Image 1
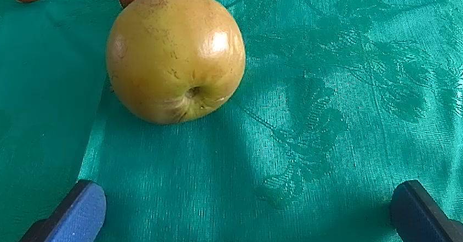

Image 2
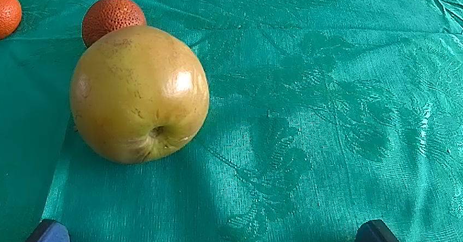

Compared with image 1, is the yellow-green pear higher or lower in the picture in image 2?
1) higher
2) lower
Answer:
2)
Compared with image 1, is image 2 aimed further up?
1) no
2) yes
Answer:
2)
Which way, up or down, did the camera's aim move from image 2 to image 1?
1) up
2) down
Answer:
2)
